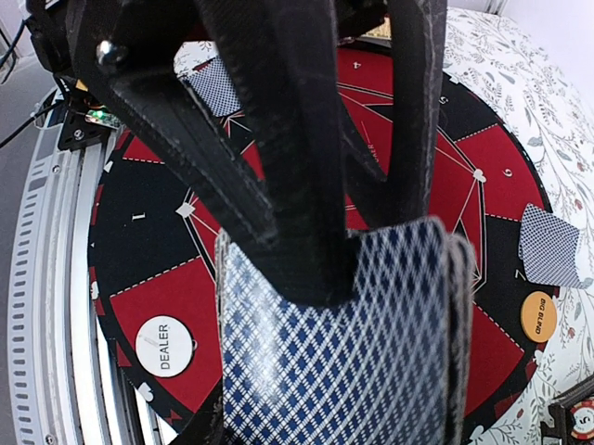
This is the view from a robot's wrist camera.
Q: what depth is the point at column 290, row 322 at
Answer in a sentence.
A: In camera coordinates, the point at column 290, row 322 has a depth of 6.1 centimetres.
Q: Can you measure the point at column 212, row 272 to the point at column 517, row 47? Answer in a sentence.
A: Taking depth into account, the point at column 212, row 272 and the point at column 517, row 47 are 62.7 centimetres apart.
Q: Figure out whether the point at column 212, row 272 or the point at column 517, row 47 is nearer the camera. Answer in a sentence.
A: Of the point at column 517, row 47 and the point at column 212, row 272, the camera is closer to the point at column 212, row 272.
